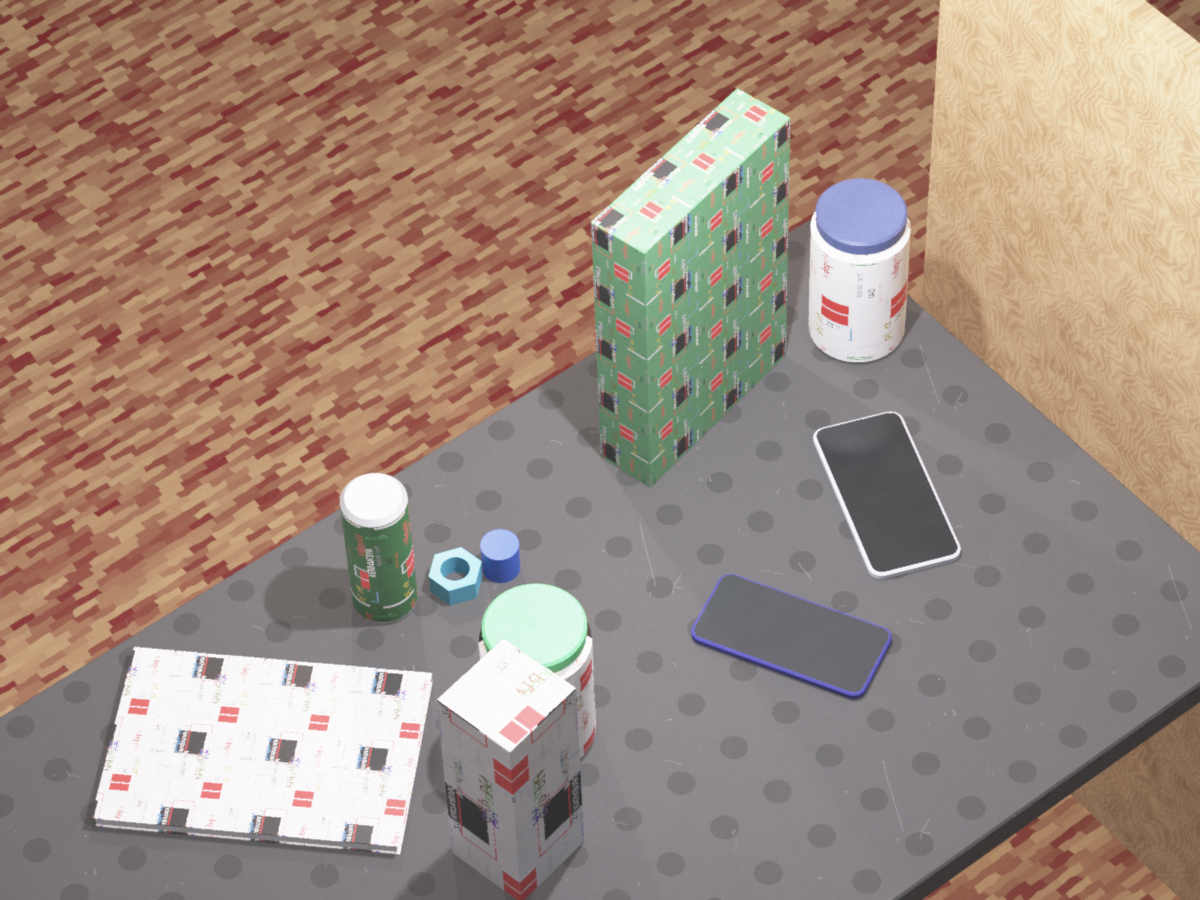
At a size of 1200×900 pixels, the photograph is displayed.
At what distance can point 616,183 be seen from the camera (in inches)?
172.89

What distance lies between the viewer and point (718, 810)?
2942 mm

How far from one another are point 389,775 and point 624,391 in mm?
370

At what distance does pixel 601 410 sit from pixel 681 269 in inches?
7.14

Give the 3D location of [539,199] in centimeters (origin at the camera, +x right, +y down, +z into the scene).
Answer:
(-7.0, -28.8, 437.9)

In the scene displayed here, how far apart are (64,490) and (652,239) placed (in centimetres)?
136.7

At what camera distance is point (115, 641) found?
3997 mm

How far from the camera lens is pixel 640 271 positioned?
2.939 metres

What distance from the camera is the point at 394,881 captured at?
9.543 feet

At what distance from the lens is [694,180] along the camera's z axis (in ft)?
9.725

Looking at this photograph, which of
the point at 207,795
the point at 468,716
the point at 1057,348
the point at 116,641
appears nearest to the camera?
the point at 468,716

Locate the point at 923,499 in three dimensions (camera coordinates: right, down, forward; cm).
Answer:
(26.5, 4.1, 311.8)

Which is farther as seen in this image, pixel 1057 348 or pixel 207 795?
pixel 1057 348

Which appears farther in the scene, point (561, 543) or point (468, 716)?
point (561, 543)

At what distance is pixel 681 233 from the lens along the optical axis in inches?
116.24

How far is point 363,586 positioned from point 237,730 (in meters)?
0.153

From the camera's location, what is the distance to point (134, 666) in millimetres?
3029
